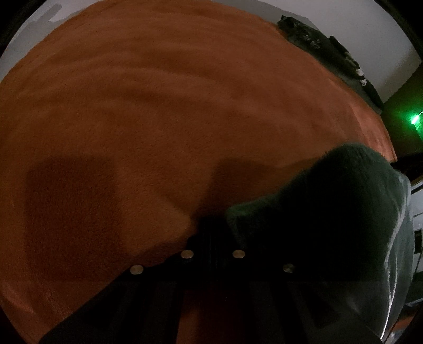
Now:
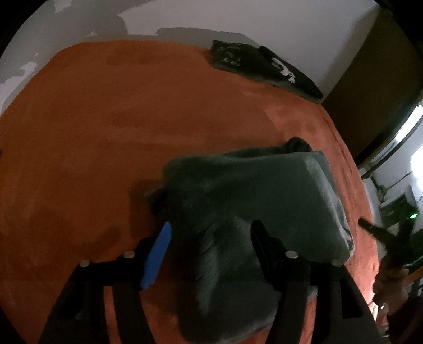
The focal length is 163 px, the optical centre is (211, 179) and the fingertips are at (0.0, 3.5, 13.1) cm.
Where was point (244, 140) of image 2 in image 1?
[343, 140]
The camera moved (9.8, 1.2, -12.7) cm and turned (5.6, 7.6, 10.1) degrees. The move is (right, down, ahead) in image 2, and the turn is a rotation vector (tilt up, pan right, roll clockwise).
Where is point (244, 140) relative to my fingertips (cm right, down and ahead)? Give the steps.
Match in image 1: (343, 140)
Lens distortion: too large to triangulate
Estimated depth: about 34.7 cm
Right of the camera: about 7.3 cm
Down from the camera: about -8.7 cm
Offset = (right, down, depth) - fingertips = (7.3, -8.7, 34.7) - (0.0, 3.5, 13.1) = (7.3, -12.2, 21.6) cm
Would the fingertips close on that exact spot? no
